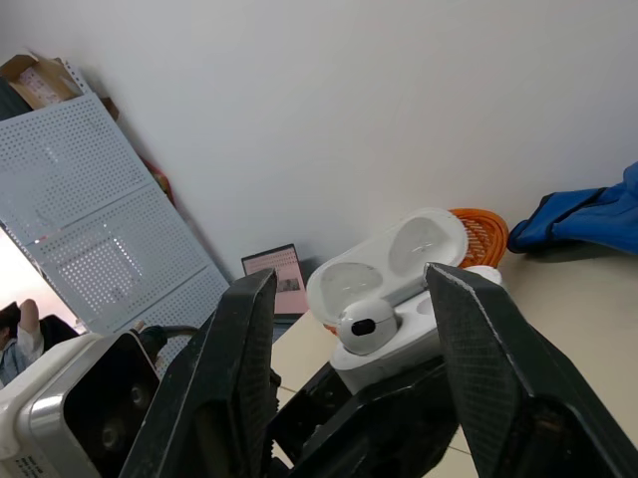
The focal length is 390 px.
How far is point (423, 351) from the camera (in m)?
0.100
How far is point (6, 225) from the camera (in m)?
1.085
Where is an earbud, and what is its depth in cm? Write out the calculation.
Position in the image: (369, 324)
Endpoints: (340, 339), (393, 312)
Size in pixels = √((393 - 340)² + (339 - 312)²) = 59 px
True size ≈ 1.7 cm
Depth = focal length · true size / size in pixels = 390 · 1.7 / 59 = 11.2 cm
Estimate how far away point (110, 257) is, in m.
1.219
